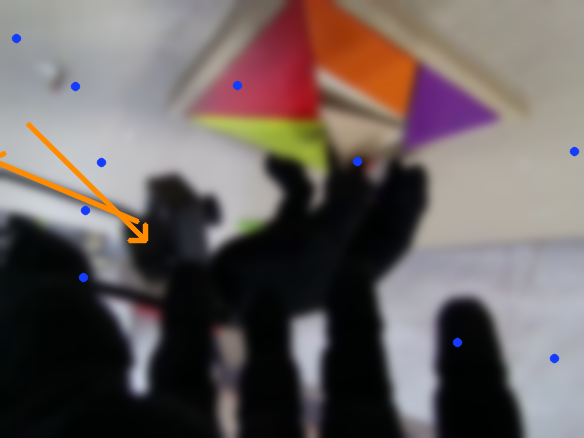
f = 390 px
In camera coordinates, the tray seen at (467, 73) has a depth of 19.0cm.
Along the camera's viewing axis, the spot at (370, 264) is 26.1cm out.
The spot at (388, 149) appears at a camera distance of 28.2cm.
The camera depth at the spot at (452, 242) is 54.6cm.
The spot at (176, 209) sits 17.4cm from the camera.
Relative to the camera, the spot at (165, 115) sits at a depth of 29.6cm.
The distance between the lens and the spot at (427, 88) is 20.5cm.
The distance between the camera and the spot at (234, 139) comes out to 31.5cm.
